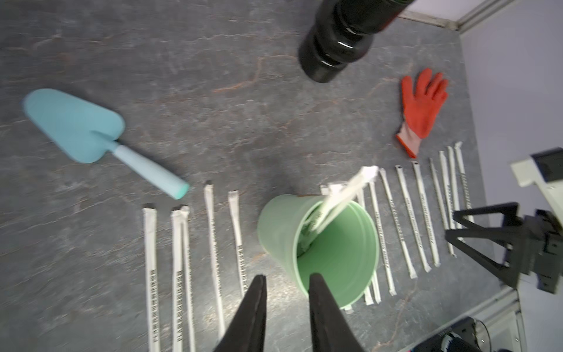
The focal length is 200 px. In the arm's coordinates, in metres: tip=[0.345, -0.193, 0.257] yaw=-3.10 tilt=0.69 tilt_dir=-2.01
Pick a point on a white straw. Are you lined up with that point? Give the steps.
White straw: pixel (149, 213)
Spot straight below the gripper: (231, 226)
Error right in the picture ≈ -0.114 m
Error up in the picture ≈ 0.023 m
Picture right, in the arm's axes = (cos(yaw), sin(yaw)) = (cos(-3.10), sin(-3.10)) = (-0.999, -0.042)
Picture up, in the arm's axes = (-sin(yaw), cos(yaw)) = (0.042, -0.999)
Move = error right × picture right + error up × picture up = -0.114 × (-0.999, -0.042) + 0.023 × (0.042, -0.999) = (0.115, -0.018) m
Target = tip + move = (0.345, -0.193) + (0.115, -0.018) = (0.460, -0.211) m
Length of the move = √(0.115² + (-0.018)²) = 0.116 m
Lined up (within 0.02 m)? 0.116 ≥ 0.02, so no
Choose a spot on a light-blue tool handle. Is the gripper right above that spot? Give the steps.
Light-blue tool handle: pixel (153, 172)
Spot straight below the gripper: (231, 226)
Error right in the picture ≈ -0.107 m
Error up in the picture ≈ 0.074 m
Picture right, in the arm's axes = (cos(yaw), sin(yaw)) = (cos(-3.10), sin(-3.10)) = (-0.999, -0.042)
Picture up, in the arm's axes = (-sin(yaw), cos(yaw)) = (0.042, -0.999)
Move = error right × picture right + error up × picture up = -0.107 × (-0.999, -0.042) + 0.074 × (0.042, -0.999) = (0.110, -0.069) m
Target = tip + move = (0.345, -0.193) + (0.110, -0.069) = (0.455, -0.262) m
Length of the move = √(0.110² + (-0.069)²) = 0.130 m
Lined up (within 0.02 m)? 0.130 ≥ 0.02, so no
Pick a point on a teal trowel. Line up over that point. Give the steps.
Teal trowel: pixel (83, 127)
Spot straight below the gripper: (231, 226)
Error right in the picture ≈ -0.194 m
Error up in the picture ≈ 0.128 m
Picture right, in the arm's axes = (cos(yaw), sin(yaw)) = (cos(-3.10), sin(-3.10)) = (-0.999, -0.042)
Picture up, in the arm's axes = (-sin(yaw), cos(yaw)) = (0.042, -0.999)
Move = error right × picture right + error up × picture up = -0.194 × (-0.999, -0.042) + 0.128 × (0.042, -0.999) = (0.199, -0.120) m
Target = tip + move = (0.345, -0.193) + (0.199, -0.120) = (0.544, -0.313) m
Length of the move = √(0.199² + (-0.120)²) = 0.232 m
Lined up already (within 0.02 m)? 0.232 ≥ 0.02, so no
